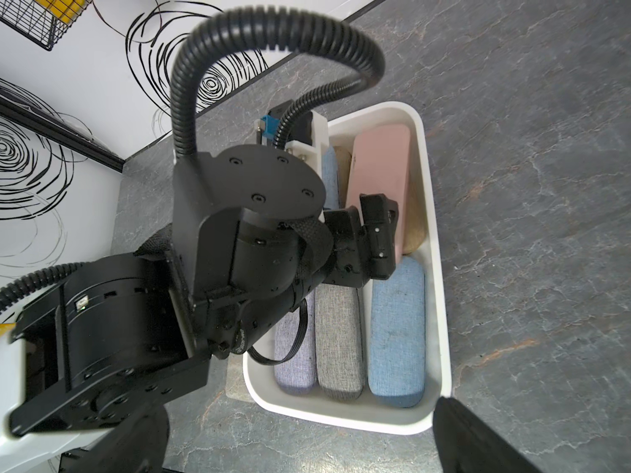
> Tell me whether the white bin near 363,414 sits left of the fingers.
Nope.
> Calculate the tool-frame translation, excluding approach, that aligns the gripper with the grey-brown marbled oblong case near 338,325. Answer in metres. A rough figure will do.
right by 0.04, down by 0.15
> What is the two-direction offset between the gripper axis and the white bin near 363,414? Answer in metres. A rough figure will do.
right by 0.07, down by 0.20
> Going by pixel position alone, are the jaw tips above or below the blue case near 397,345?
Below.
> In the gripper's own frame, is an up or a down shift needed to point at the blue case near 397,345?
down
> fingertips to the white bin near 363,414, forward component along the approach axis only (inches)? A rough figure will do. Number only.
6
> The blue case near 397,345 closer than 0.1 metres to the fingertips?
Nope.
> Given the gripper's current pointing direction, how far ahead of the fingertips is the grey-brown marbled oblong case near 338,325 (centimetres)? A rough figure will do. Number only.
22
